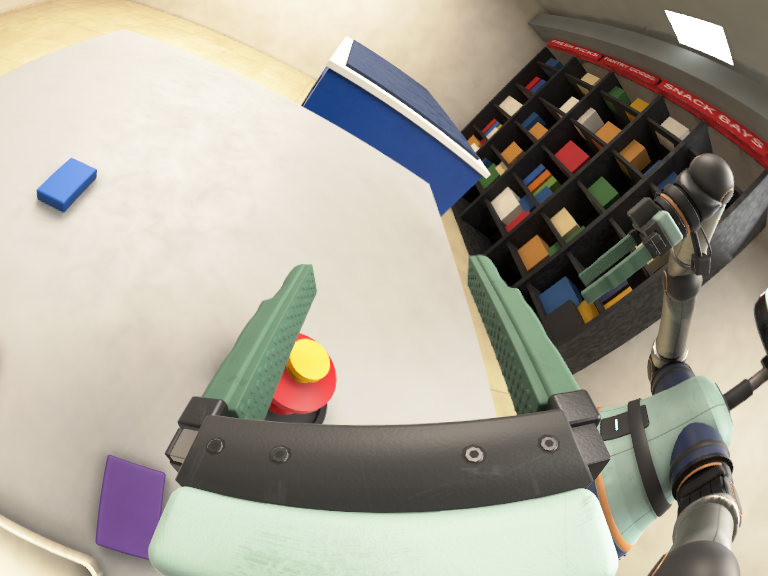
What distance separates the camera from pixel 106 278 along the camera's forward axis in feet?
0.630

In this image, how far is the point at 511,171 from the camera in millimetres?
3247

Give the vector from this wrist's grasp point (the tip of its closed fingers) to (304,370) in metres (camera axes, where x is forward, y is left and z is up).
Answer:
(0.018, 0.051, -0.057)

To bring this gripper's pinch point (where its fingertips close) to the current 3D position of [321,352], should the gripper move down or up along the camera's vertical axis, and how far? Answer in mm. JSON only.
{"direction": "down", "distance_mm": 49}

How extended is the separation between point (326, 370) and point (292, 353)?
0.080 feet

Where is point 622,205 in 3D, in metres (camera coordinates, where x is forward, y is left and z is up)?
(2.002, -1.881, 0.651)

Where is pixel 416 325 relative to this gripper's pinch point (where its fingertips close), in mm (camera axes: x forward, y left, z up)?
(244, -38, -56)

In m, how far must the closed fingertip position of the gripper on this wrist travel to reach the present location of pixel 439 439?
0.117

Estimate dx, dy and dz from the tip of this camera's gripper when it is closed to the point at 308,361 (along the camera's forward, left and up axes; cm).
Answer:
(2.2, 5.0, -5.2)

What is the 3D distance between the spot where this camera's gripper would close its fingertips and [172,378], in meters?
0.175

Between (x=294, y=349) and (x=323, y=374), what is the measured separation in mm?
24

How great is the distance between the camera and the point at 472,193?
14.270ft

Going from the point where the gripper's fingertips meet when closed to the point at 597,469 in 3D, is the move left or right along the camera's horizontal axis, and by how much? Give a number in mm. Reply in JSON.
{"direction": "right", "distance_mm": 47}

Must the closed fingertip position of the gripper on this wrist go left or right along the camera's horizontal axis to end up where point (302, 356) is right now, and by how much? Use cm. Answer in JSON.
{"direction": "left", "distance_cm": 5.3}

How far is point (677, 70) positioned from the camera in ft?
4.507

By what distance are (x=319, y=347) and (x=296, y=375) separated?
26 mm

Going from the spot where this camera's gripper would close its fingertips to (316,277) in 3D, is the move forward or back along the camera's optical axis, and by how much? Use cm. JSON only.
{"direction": "forward", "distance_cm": 18.2}

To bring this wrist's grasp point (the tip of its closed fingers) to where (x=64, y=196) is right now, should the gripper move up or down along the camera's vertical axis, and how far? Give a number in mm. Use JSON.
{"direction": "up", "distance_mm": 74}

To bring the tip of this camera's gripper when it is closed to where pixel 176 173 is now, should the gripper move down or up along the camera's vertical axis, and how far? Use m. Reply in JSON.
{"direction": "up", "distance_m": 0.123}

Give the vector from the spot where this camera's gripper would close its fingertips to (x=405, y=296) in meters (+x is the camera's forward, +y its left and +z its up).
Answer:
(0.267, -0.026, -0.019)
